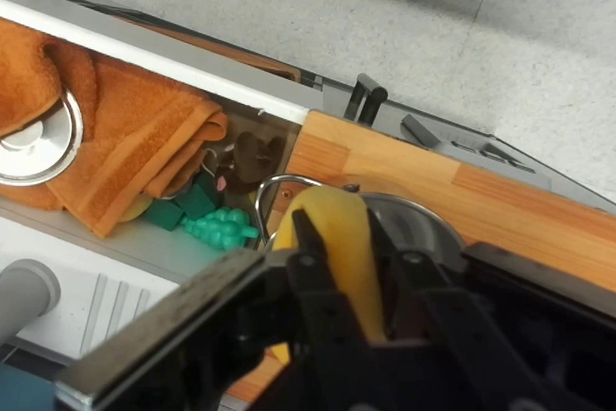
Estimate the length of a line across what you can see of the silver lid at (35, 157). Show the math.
True size ≈ 4.8 cm
Edges: (20, 130), (48, 180)
Size in the image = √((48 - 20)² + (180 - 130)²) = 57 px
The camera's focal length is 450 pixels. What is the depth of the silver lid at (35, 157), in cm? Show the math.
Distance from the camera = focal length · true size / size in the image = 450 · 4.8 / 57 = 37.9 cm
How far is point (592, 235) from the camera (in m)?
0.322
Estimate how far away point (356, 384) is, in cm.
7.4
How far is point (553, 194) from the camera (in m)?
0.318
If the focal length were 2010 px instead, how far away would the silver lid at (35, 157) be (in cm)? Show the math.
Distance from the camera = focal length · true size / size in the image = 2010 · 4.8 / 57 = 169.3 cm
